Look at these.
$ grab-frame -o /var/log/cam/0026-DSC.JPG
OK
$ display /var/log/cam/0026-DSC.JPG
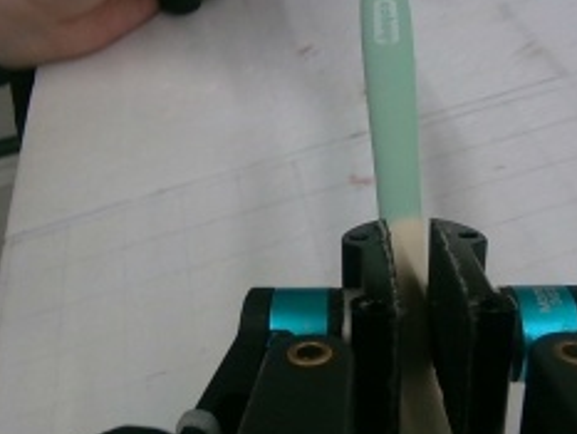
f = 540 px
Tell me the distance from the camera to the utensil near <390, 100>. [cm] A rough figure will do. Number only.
12

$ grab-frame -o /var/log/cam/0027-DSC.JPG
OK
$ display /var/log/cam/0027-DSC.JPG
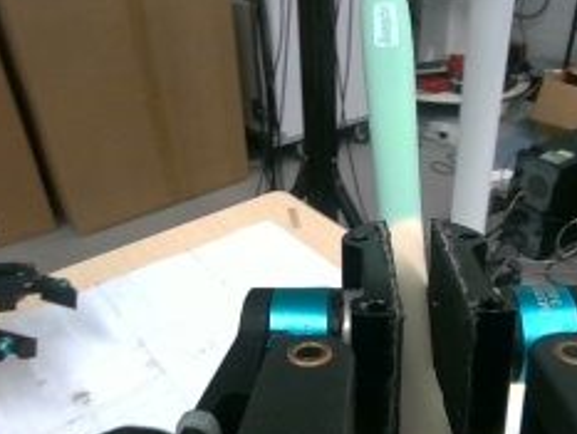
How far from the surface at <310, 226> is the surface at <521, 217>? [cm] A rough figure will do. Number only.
122

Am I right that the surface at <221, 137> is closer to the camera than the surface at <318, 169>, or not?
nope

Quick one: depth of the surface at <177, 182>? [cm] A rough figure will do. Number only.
226

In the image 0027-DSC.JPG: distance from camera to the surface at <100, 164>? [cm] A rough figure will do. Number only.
204

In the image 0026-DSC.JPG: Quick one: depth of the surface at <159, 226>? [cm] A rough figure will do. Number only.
22

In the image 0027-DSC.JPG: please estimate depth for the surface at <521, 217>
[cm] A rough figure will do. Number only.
178

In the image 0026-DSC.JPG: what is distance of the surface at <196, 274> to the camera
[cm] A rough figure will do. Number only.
20

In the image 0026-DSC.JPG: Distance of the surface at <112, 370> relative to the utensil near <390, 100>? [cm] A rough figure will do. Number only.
13

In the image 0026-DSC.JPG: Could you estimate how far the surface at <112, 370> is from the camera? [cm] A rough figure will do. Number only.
18

